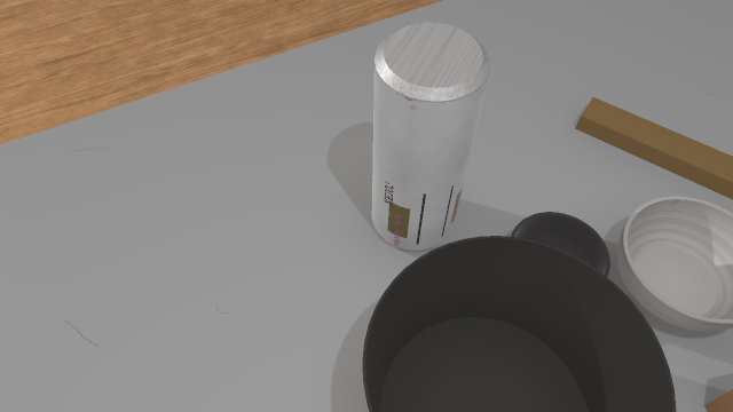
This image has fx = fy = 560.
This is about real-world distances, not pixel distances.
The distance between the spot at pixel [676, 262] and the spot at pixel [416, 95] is 21 cm.
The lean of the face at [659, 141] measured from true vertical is 90°.
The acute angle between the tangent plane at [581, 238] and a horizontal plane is 87°.
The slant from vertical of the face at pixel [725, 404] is 0°.
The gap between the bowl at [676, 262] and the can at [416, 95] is 9 cm.
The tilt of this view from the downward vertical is 35°.
